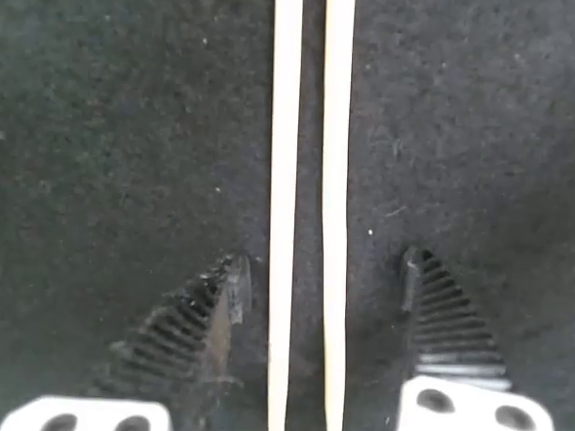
Along the camera's viewing axis, the spot at pixel x=356, y=242 is 4.7 in out.
Between the spot at pixel x=395, y=259 and the spot at pixel x=189, y=392, the one that lies farther from the camera is the spot at pixel x=395, y=259.
Along the camera's viewing axis, the spot at pixel x=363, y=181 is 4.5 in out.
